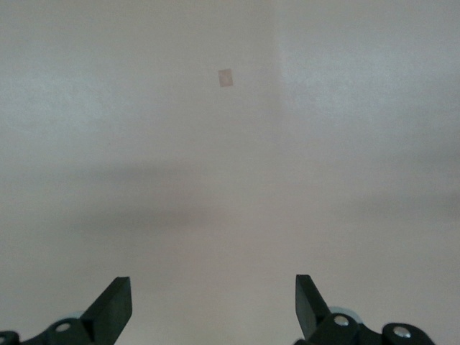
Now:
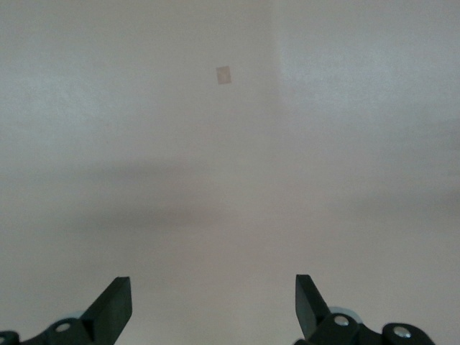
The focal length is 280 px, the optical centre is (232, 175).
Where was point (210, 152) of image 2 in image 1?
[211, 153]
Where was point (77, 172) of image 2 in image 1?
[80, 173]
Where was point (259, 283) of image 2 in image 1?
[259, 284]
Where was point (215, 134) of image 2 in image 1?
[216, 136]
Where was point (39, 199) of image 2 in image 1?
[41, 200]
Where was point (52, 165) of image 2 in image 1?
[54, 166]
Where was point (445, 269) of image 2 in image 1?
[444, 271]
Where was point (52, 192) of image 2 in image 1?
[54, 192]
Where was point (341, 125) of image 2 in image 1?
[341, 128]
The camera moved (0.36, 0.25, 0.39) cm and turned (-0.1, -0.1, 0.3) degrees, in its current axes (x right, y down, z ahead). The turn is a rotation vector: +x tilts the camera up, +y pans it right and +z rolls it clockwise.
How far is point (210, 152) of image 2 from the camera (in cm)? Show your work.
Match in image 1: (211, 153)
Lens distortion: small
Without the rotation = (211, 153) rotated by (0.1, 0.1, -0.3) degrees = (211, 153)
Parallax in x = 211 - 210 = 1 px, too small to triangulate
Depth by eye ~ 52.2 cm
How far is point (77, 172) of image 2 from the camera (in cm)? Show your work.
Match in image 1: (80, 173)
Lens distortion: small
Without the rotation = (80, 173) rotated by (0.1, 0.1, -0.3) degrees = (81, 173)
Parallax in x = 81 - 77 = 4 px, too small to triangulate
Depth by eye ~ 53.5 cm
